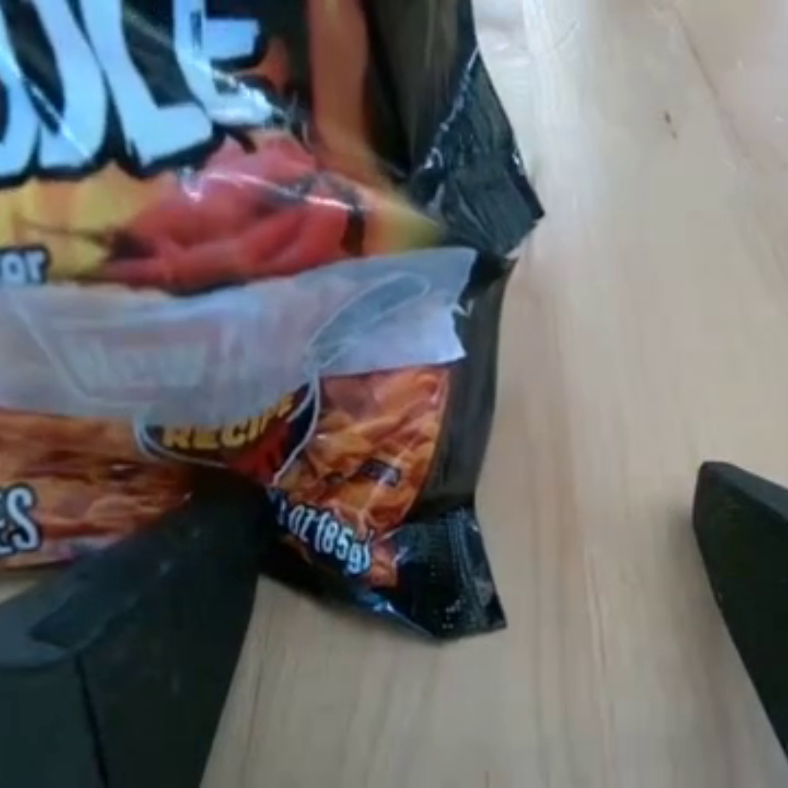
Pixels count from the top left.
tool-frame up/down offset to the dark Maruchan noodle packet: Up: 4.6 cm.
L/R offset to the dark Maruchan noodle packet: Left: 4.0 cm.
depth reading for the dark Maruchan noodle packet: 7.1 cm.
